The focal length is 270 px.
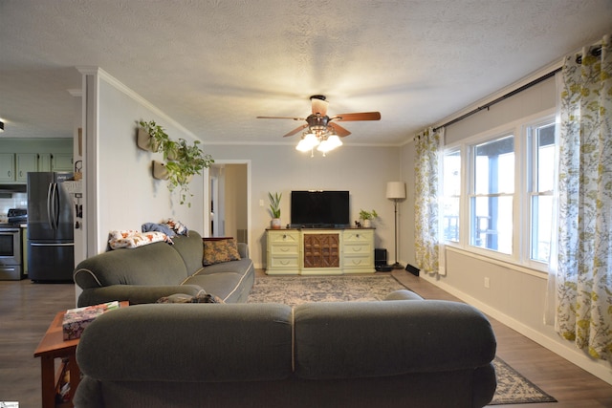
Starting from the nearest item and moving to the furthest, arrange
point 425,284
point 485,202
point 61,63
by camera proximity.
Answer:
point 61,63
point 485,202
point 425,284

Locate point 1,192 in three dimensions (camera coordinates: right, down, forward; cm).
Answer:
(-534, -20, 478)

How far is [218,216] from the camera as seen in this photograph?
20.6 feet

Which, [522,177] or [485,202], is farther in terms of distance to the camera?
[485,202]

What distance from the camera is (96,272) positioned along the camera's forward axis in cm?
184

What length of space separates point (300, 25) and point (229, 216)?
521 centimetres

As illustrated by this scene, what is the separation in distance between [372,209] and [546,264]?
3030 millimetres

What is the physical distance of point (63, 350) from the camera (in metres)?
1.29

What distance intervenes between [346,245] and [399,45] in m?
3.40

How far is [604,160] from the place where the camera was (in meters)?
1.80

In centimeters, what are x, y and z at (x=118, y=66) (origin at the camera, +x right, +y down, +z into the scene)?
(-155, -113, 224)

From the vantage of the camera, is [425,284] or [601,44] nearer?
[601,44]

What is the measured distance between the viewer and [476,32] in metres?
1.80

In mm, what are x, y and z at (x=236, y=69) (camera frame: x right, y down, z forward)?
(-576, -1121, 2266)

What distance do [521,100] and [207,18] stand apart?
282 cm

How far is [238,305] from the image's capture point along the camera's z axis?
1053 mm

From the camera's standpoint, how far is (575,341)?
201cm

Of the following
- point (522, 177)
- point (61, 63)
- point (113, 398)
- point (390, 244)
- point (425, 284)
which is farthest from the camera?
point (390, 244)

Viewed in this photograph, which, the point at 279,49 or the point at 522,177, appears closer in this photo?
the point at 279,49

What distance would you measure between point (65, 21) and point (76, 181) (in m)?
1.26

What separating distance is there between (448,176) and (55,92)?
4.83 meters

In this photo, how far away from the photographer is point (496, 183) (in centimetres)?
304

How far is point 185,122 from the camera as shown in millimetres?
3822
